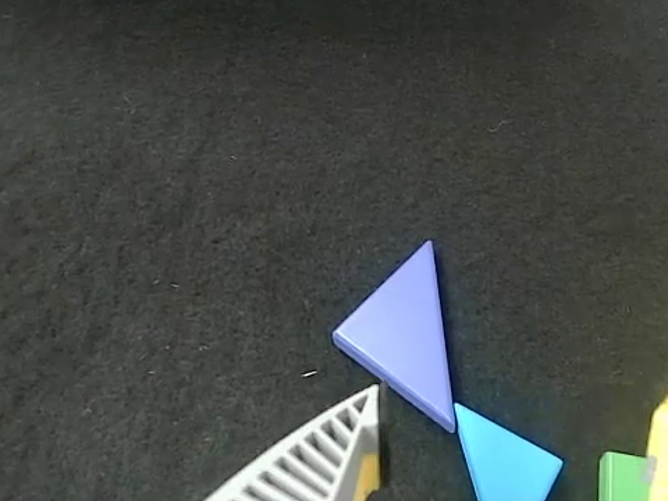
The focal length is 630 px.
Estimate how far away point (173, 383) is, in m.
0.196
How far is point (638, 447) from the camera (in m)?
0.183
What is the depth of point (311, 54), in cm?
27.3
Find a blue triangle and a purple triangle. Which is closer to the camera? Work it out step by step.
Blue triangle: pixel (507, 483), depth ≈ 17.2 cm
Purple triangle: pixel (402, 334), depth ≈ 19.6 cm
Depths: 17.2 < 19.6
Closer: blue triangle
